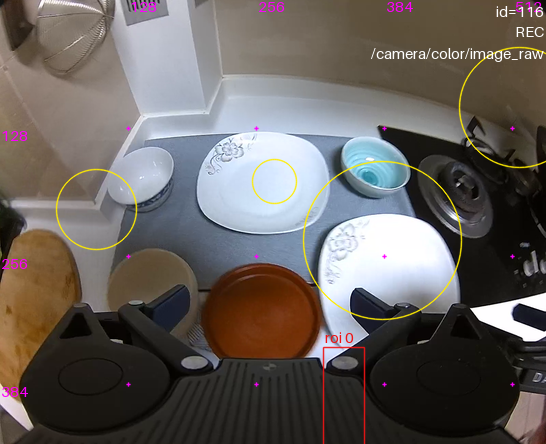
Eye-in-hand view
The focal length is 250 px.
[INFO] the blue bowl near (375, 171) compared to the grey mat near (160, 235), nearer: grey mat
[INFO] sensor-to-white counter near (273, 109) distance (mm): 523
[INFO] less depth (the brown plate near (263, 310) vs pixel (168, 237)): brown plate near (263, 310)
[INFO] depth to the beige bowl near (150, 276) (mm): 305
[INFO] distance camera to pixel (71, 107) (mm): 246
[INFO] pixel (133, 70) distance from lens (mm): 340
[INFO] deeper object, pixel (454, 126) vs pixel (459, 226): pixel (454, 126)
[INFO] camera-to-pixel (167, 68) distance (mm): 352
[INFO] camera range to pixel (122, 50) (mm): 299
